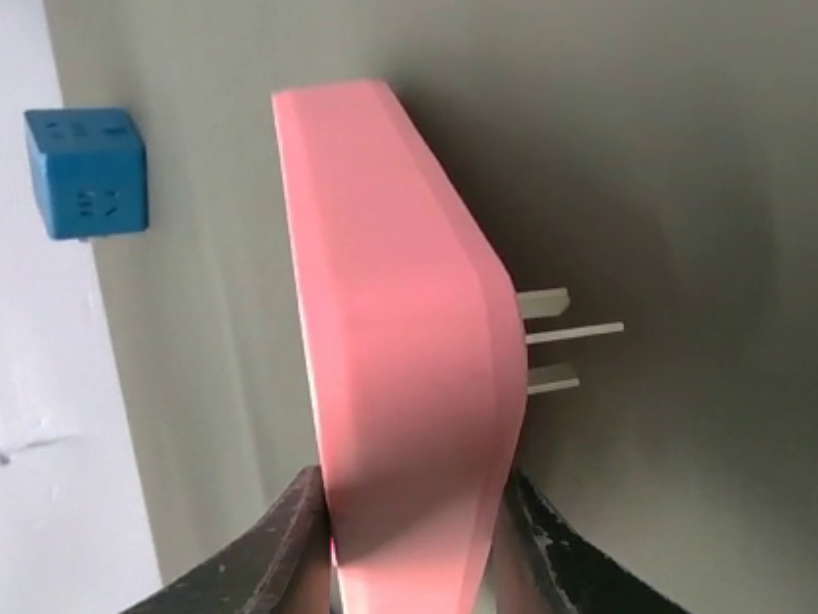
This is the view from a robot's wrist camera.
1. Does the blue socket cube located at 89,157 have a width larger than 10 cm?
No
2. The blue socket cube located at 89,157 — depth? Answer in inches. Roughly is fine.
18
